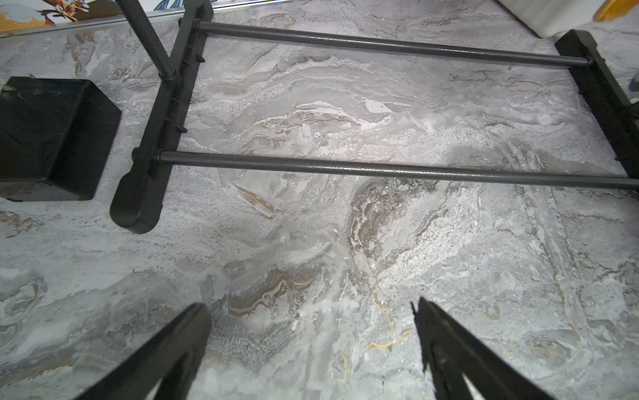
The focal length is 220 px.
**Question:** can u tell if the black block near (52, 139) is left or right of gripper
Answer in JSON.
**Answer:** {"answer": "left"}

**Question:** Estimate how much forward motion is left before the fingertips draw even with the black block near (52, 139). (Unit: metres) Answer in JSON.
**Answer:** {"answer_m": 0.122}

